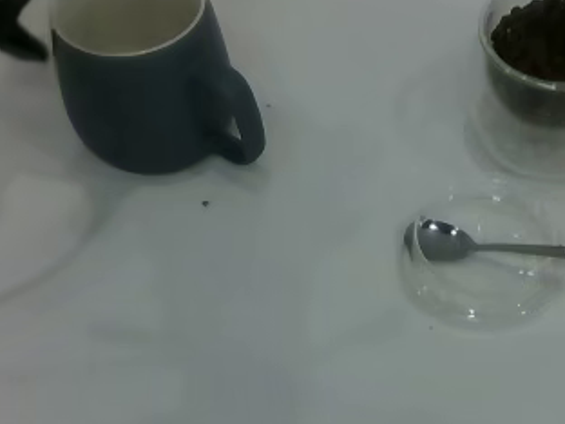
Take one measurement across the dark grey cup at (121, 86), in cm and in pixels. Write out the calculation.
Physical size ≈ 9.4 cm
Opposite edges: (67, 112), (221, 40)
Apparent size = √((221 - 67)² + (112 - 40)²) = 170 px
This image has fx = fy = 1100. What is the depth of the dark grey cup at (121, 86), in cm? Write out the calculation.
Distance from the camera = focal length · physical size / apparent size = 1100 · 9.4 / 170 = 60.8 cm
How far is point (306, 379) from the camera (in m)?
0.539
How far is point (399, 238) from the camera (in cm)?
58.2
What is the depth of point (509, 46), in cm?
56.8
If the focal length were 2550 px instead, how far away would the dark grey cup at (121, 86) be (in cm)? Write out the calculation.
Distance from the camera = focal length · physical size / apparent size = 2550 · 9.4 / 170 = 141.0 cm
